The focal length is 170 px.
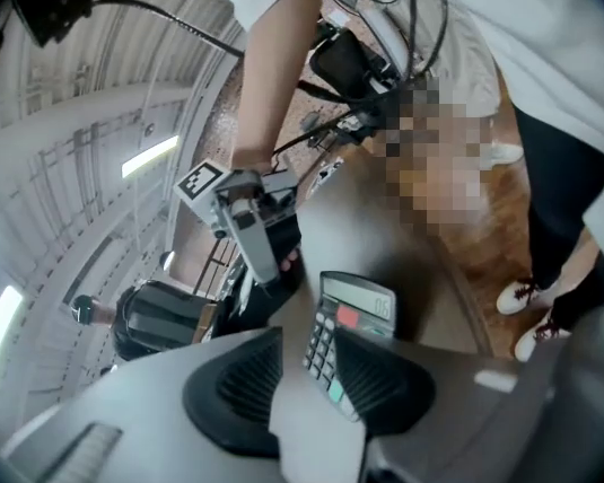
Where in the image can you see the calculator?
(344, 319)

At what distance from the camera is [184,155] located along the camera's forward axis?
317.0 cm

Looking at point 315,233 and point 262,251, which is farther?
point 315,233

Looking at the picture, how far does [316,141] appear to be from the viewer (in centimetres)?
275.7

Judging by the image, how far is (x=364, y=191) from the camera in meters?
0.362

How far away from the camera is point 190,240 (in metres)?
4.783

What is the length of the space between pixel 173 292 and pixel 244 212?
2.623 ft

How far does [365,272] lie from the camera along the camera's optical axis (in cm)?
25.8

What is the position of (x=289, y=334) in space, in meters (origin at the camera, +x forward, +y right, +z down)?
(0.326, -0.027, 0.195)

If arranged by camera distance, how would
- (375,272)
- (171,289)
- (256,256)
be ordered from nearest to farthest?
(256,256) < (375,272) < (171,289)

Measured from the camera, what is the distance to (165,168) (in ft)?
10.103

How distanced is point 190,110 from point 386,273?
3860 millimetres

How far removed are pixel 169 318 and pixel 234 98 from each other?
3639 millimetres

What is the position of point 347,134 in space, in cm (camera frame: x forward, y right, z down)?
(121.7, 35.3, -85.3)

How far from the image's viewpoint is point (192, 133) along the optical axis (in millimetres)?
2887

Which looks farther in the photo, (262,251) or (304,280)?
(304,280)

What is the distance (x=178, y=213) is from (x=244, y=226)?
17.237ft

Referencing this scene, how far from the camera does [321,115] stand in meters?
2.693
